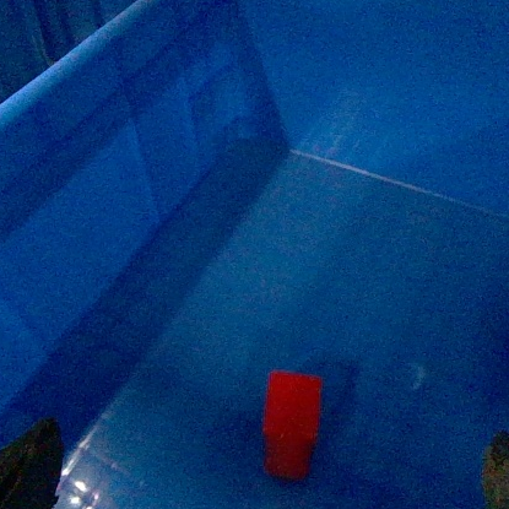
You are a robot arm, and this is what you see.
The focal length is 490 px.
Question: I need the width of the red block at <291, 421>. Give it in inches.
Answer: roughly 1 in

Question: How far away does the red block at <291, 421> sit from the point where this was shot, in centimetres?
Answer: That's 25 cm.

